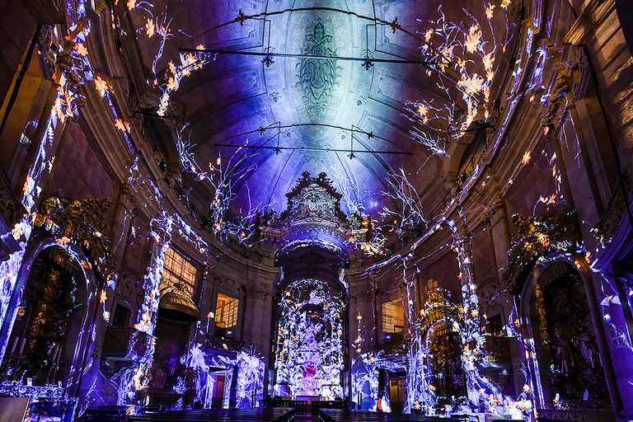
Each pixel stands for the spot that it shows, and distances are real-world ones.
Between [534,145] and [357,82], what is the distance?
852 centimetres

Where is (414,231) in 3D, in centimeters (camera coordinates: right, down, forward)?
(401, 82, 1598)

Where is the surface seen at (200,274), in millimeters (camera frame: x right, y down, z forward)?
(-4897, 2666, 16609)

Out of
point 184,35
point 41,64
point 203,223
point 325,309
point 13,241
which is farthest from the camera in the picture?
point 325,309

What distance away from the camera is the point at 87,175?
934 cm

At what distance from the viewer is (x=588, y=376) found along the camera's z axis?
7.02 m

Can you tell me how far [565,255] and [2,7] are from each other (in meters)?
9.80

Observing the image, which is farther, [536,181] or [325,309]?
[325,309]

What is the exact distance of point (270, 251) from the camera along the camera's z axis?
21.2 meters

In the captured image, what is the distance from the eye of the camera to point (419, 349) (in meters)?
15.2

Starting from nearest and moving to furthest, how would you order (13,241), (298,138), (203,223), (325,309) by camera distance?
(13,241)
(203,223)
(298,138)
(325,309)

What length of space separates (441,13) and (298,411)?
18743 mm

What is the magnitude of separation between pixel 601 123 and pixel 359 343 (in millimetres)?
15185

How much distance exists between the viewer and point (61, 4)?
7.16 m

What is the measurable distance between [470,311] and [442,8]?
9.70 metres

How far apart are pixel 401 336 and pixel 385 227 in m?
5.41

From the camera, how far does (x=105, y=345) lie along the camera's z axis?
9.80 metres

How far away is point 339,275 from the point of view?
25.3 metres

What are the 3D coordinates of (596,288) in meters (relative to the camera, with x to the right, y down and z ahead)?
(4.65, 1.30, 6.53)

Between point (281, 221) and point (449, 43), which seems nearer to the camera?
point (449, 43)

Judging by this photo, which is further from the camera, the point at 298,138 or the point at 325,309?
the point at 325,309

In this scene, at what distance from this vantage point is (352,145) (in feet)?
63.5

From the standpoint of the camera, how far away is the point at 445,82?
45.4 ft
